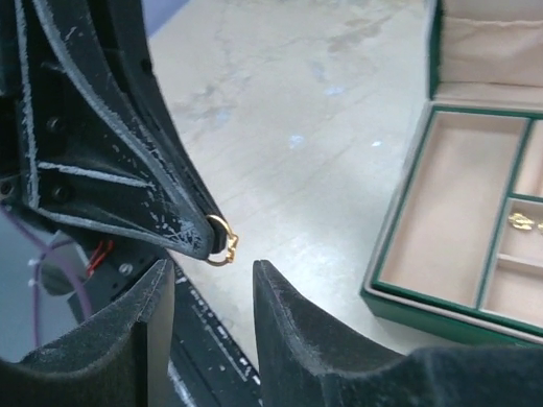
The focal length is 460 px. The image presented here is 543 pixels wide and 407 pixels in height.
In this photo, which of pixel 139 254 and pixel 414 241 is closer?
pixel 414 241

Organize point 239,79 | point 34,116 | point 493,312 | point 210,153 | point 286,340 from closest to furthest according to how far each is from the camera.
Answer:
point 286,340 < point 34,116 < point 493,312 < point 210,153 < point 239,79

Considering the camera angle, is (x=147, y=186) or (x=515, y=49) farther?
(x=515, y=49)

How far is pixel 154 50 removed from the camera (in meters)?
0.66

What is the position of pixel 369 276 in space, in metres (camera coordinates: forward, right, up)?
(0.331, 0.068, -0.052)

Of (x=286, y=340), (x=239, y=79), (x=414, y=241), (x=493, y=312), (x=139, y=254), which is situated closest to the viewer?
(x=286, y=340)

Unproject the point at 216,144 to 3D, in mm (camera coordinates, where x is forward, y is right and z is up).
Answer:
(529, -65, 68)

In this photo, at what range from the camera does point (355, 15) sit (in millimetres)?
543

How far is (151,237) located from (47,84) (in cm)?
7.2

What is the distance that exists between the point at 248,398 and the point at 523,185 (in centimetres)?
26.2

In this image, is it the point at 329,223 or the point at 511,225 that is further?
the point at 329,223

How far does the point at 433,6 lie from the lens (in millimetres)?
327

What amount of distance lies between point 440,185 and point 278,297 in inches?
11.47

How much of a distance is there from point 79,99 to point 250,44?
1.469 ft

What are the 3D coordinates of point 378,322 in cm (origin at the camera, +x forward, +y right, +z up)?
(37.3, 8.5, -9.7)

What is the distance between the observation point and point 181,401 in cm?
39.0

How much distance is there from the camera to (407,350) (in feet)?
1.17

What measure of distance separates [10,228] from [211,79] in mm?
342

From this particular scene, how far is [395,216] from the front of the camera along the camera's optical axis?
0.35m

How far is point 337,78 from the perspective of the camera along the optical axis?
0.51 metres

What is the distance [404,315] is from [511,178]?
0.388 feet

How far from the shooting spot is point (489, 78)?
0.37m

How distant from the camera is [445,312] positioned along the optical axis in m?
0.30
